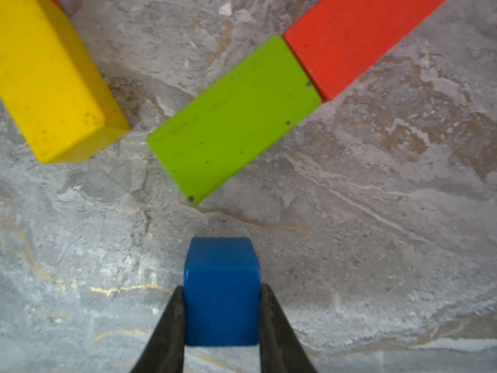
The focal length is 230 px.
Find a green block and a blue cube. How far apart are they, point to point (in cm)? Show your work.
Green block: at (261, 99), depth ≈ 8.8 cm
Blue cube: at (222, 266), depth ≈ 8.8 cm
Difference across the image ≈ 6.1 cm
Depth difference = 8.8 - 8.8 = 0.0 cm
Straight-line distance = √(difference across the image² + depth difference²) = √(6.1² + 0.0²) = 6.1 cm
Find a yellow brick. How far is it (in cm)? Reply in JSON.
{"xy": [18, 32], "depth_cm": 8.3}
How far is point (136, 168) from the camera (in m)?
0.12
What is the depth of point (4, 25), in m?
0.08
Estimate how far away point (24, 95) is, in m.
0.08
